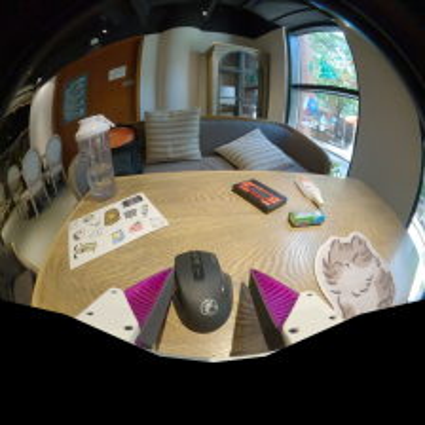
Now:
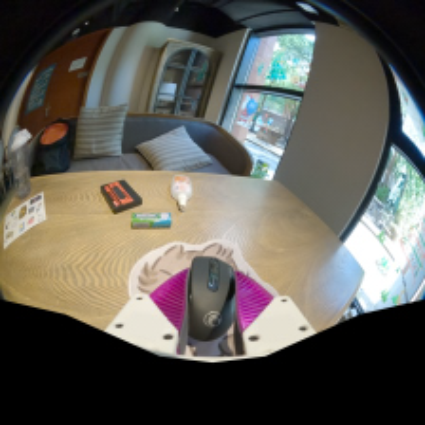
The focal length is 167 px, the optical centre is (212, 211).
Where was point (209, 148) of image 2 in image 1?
[287, 150]
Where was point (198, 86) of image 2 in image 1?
[252, 88]
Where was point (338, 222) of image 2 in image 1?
[402, 217]
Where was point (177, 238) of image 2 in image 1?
[331, 233]
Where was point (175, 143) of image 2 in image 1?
[257, 145]
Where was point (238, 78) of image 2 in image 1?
[292, 78]
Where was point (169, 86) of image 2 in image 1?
[228, 89]
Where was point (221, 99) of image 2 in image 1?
[281, 100]
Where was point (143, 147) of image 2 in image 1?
[224, 149]
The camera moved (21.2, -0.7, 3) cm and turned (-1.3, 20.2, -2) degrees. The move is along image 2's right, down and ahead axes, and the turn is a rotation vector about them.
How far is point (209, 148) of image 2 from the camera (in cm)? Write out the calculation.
Match in image 1: (287, 150)
Lens distortion: too large to triangulate
Estimated depth: about 146.4 cm
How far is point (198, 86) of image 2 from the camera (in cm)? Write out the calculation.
Match in image 1: (252, 88)
Lens distortion: too large to triangulate
Estimated depth: about 204.0 cm
